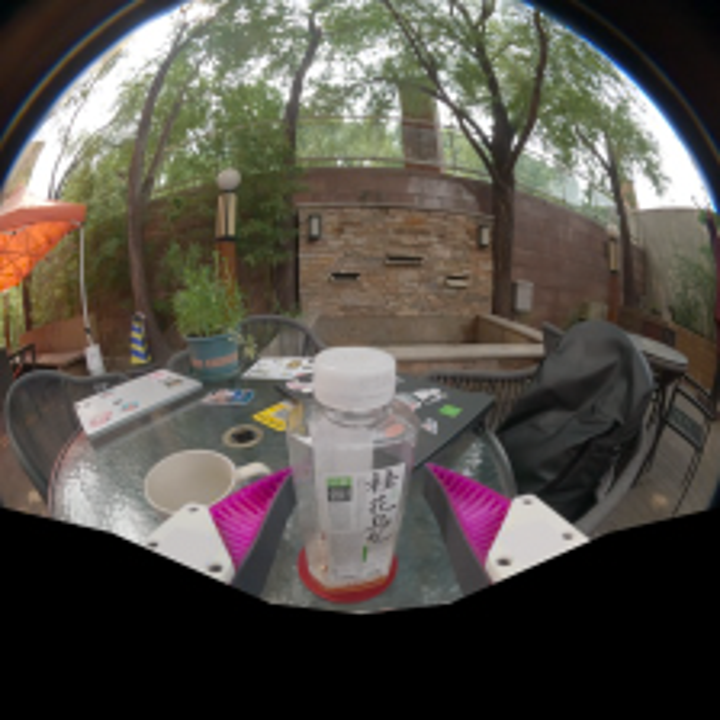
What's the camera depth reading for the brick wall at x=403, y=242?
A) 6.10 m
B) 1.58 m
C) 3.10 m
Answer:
C)
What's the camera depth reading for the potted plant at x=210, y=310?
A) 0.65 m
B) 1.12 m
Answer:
A)
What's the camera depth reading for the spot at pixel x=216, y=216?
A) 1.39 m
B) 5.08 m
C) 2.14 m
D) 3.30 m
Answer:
C)
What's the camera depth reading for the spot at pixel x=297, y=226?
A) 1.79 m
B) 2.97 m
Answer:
B)
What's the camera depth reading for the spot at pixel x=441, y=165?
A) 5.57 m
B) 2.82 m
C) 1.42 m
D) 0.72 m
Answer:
B)
